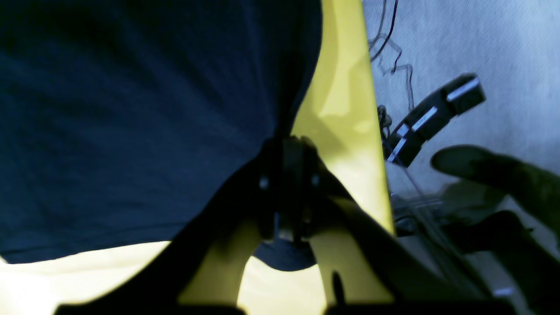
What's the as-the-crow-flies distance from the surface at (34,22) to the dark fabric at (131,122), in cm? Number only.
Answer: 9.1
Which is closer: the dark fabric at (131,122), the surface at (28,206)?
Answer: dark fabric at (131,122)
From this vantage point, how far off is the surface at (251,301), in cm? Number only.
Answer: 26.7
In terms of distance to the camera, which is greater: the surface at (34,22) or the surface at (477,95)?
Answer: surface at (477,95)
